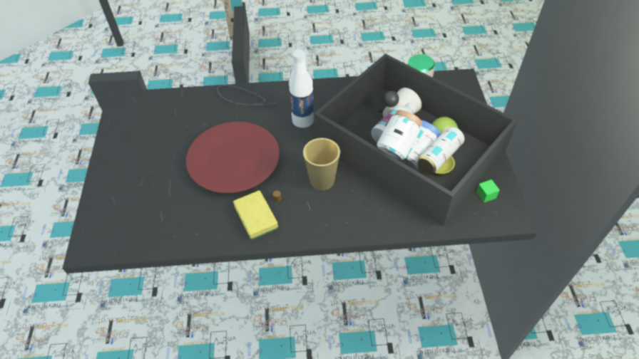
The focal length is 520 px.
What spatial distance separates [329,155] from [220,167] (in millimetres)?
289

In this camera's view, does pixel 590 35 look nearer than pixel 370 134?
Yes

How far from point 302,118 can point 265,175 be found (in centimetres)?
20.2

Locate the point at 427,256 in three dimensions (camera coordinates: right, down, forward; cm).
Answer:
(45.6, 32.4, 220.9)

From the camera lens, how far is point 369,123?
1.440 m

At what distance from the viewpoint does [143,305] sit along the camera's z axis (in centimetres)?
209.9

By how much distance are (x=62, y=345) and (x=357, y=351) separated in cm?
113.0

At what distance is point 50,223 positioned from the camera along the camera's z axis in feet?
7.704

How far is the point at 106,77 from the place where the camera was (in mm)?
2287

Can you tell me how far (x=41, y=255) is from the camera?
7.376 feet

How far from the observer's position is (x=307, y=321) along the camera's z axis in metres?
2.043

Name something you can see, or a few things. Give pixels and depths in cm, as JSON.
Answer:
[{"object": "cup", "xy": [321, 157], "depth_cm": 130.3}, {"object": "can", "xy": [440, 150], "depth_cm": 122.1}, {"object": "sponge", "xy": [255, 215], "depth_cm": 123.4}, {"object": "block", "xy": [487, 191], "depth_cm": 125.4}]

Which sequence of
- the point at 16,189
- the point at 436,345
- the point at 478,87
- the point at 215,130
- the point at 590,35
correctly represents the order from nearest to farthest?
1. the point at 590,35
2. the point at 215,130
3. the point at 478,87
4. the point at 436,345
5. the point at 16,189

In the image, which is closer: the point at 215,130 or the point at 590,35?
the point at 590,35

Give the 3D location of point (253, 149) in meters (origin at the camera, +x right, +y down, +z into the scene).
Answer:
(-0.175, -0.079, 1.388)

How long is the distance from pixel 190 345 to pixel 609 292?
5.457ft

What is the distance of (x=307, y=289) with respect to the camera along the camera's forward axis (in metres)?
2.127

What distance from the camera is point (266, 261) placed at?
2208mm
